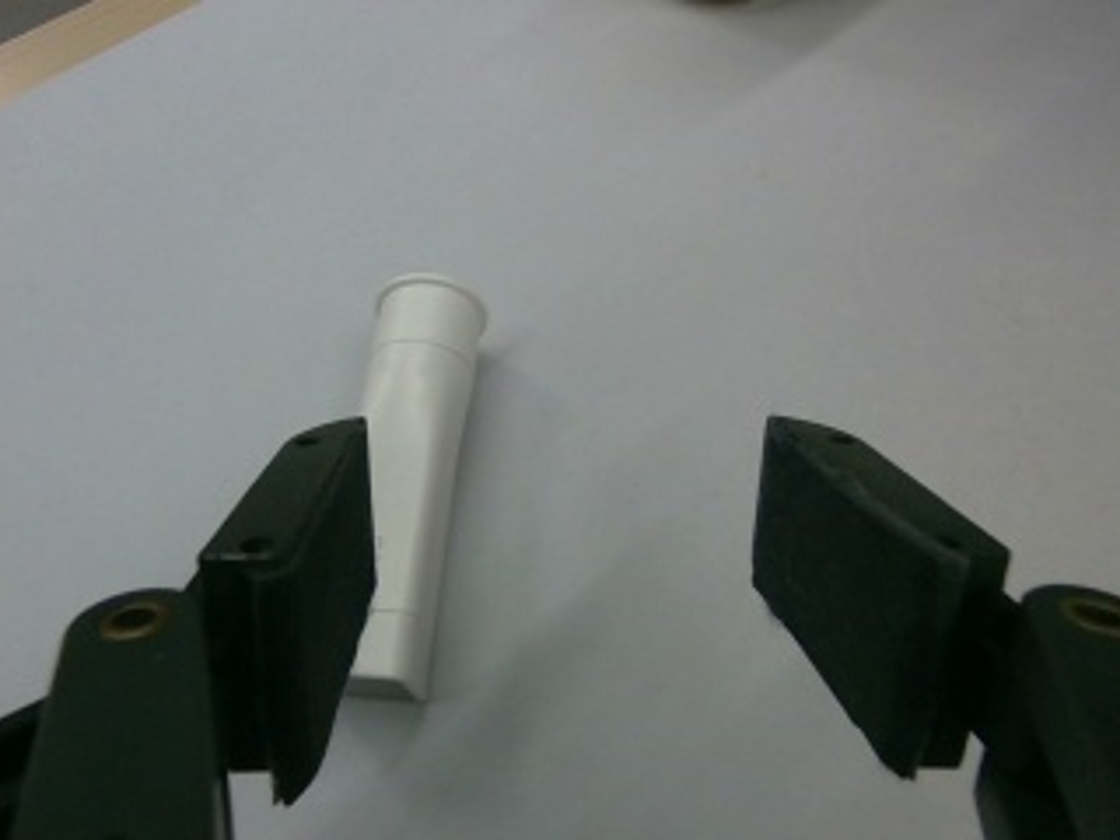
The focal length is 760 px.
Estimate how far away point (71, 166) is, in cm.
25.6
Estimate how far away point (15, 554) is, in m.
0.17
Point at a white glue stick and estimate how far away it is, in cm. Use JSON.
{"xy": [432, 313], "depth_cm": 16.9}
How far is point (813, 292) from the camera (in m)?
0.19
